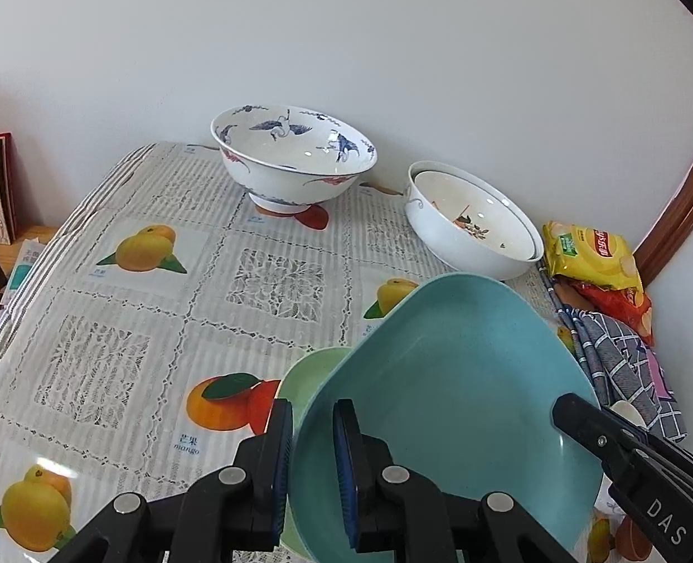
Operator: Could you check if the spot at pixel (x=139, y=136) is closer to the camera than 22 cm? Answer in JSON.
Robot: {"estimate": false}
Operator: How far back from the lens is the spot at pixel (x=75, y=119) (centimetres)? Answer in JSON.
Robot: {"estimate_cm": 36.5}
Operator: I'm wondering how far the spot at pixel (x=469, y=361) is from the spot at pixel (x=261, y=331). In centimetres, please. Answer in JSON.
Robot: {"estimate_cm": 16.3}
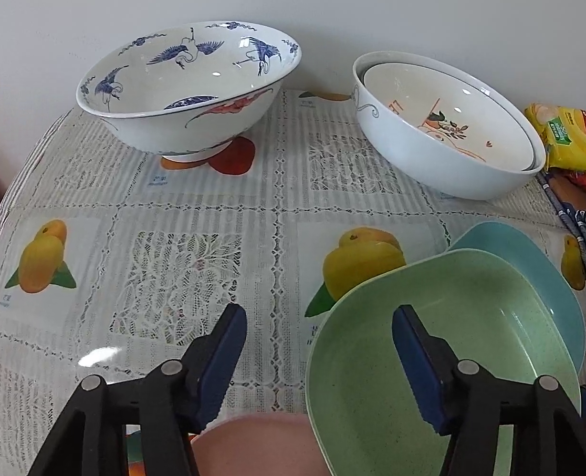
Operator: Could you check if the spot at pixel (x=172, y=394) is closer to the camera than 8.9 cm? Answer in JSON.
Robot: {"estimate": true}
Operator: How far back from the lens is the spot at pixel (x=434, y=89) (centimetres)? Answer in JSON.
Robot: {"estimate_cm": 27.4}
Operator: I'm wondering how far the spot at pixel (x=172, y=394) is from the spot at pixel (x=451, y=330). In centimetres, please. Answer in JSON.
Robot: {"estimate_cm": 12.8}
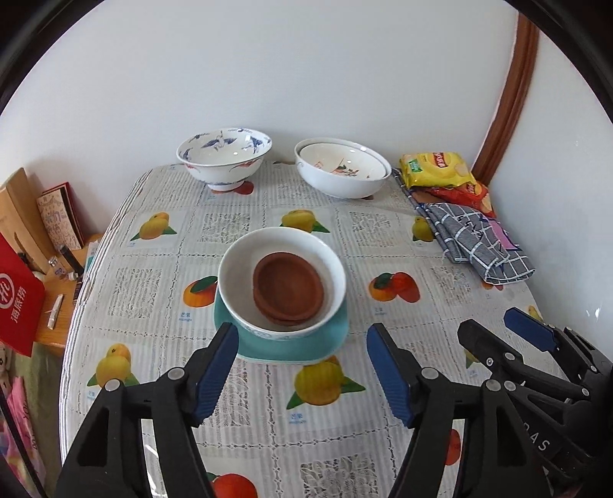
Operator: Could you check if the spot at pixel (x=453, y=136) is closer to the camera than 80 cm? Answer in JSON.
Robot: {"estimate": true}
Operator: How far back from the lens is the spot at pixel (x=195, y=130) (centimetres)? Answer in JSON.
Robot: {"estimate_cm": 42.7}
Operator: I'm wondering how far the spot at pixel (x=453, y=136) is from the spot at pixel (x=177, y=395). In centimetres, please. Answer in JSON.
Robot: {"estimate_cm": 78.2}
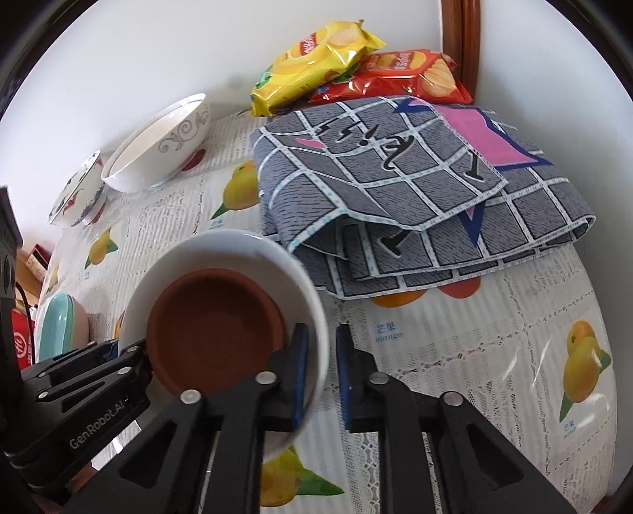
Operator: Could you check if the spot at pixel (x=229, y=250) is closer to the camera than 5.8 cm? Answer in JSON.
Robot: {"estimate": false}
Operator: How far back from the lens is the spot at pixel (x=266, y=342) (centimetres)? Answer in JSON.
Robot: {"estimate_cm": 11.2}
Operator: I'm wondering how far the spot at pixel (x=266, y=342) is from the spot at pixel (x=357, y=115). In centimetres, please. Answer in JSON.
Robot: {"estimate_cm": 19.0}
